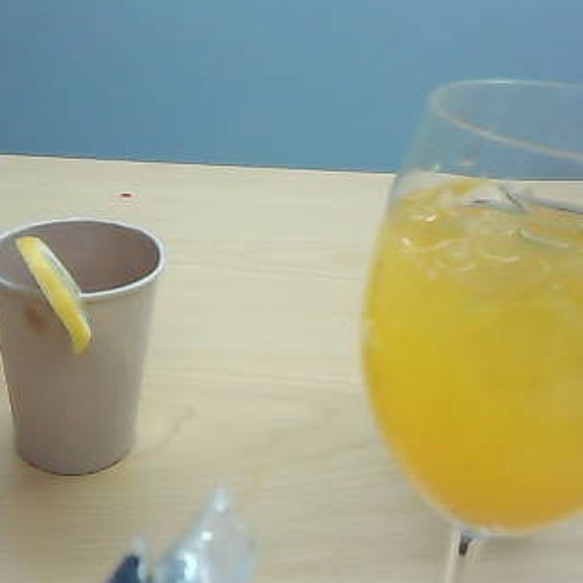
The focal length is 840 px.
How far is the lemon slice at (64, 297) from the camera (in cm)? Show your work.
Physical span ≈ 4.3 cm
Edges: (31, 236), (88, 342)
Span in pixels = √((88 − 31)² + (342 − 236)²) = 120 px
Depth = focal length × physical span ÷ span in pixels = 840 × 4.3 ÷ 120 = 30.1 cm
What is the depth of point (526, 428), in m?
0.172
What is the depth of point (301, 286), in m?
0.542
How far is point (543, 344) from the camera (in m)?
0.166
